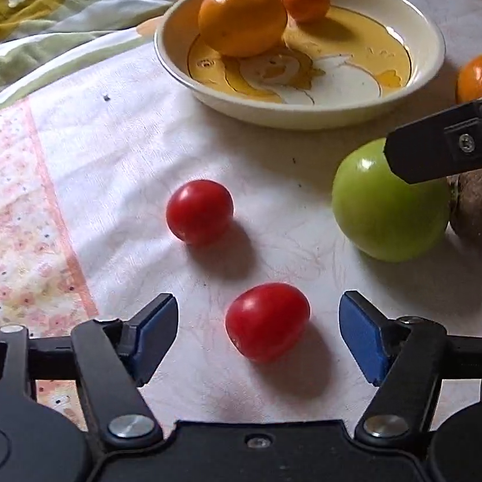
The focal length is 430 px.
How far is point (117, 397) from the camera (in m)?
0.070
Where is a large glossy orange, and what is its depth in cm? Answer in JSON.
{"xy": [241, 18], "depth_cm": 26.8}
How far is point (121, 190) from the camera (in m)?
0.240
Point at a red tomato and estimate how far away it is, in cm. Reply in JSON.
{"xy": [267, 318], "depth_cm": 14.7}
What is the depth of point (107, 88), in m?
0.300
